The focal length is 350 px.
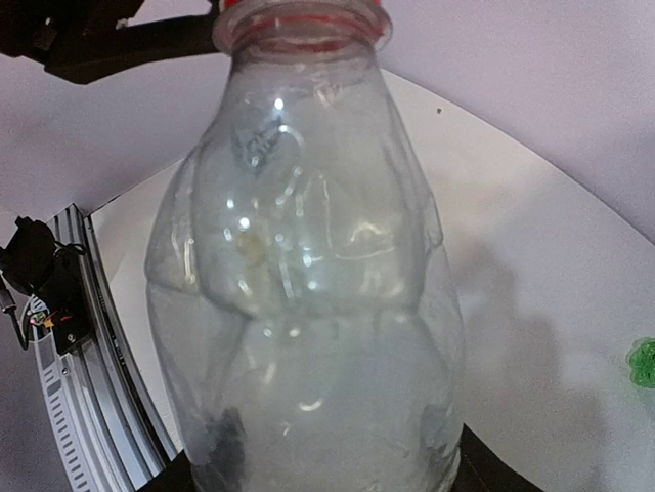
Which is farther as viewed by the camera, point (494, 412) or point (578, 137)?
point (578, 137)

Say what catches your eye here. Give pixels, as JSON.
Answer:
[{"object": "green bottle", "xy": [645, 361]}]

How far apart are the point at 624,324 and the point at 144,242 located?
0.696 m

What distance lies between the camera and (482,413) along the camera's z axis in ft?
1.014

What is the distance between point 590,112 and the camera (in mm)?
417

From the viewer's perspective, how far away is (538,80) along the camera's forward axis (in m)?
0.465

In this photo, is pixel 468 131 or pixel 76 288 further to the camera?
pixel 468 131

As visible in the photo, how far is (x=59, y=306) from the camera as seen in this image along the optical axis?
0.392 metres

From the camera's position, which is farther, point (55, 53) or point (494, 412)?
point (494, 412)

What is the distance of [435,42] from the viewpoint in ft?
1.953

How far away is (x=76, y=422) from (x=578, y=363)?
0.613 metres

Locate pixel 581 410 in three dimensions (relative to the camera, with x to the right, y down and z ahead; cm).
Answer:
(28.4, 18.5, 29.0)

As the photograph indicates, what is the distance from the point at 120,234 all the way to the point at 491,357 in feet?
1.832

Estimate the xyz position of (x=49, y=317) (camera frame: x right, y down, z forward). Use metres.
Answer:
(-0.393, 0.101, 0.374)

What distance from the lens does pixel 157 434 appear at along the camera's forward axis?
31.5cm

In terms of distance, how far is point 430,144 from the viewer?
0.562m

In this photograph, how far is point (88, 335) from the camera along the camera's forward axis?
1.255 feet

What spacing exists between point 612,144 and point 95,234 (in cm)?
86.1
